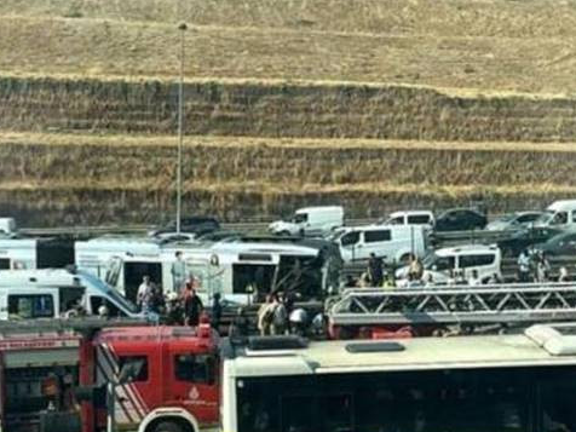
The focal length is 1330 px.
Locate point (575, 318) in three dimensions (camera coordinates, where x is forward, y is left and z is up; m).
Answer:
(20.61, -4.48, -1.60)

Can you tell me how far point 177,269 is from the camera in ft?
110

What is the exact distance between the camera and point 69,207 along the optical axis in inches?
2262

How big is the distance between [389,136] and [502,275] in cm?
2942

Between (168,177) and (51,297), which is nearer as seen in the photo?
(51,297)

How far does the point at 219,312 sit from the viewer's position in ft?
98.7

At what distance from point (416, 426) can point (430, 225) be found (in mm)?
29063

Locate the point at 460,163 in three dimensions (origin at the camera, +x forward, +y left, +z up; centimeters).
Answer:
(6053, -784, 236)

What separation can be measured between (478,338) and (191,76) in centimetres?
5162

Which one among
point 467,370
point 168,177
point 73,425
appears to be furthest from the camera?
point 168,177

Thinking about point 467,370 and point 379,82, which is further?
point 379,82

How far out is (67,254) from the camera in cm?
3499

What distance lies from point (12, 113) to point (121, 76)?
5.84m

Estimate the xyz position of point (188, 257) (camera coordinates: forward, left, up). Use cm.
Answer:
(3353, 250, -104)

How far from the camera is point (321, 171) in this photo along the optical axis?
6020cm

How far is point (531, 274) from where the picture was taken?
32240mm

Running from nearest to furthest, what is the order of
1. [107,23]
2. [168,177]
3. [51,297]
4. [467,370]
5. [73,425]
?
[467,370], [73,425], [51,297], [168,177], [107,23]

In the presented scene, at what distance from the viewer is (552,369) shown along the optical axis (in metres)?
15.9

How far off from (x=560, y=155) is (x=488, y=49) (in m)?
18.4

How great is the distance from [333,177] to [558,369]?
145 feet

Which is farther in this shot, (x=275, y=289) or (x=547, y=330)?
(x=275, y=289)

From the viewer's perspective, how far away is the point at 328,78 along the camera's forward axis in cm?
6994

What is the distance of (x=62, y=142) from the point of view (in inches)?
2386
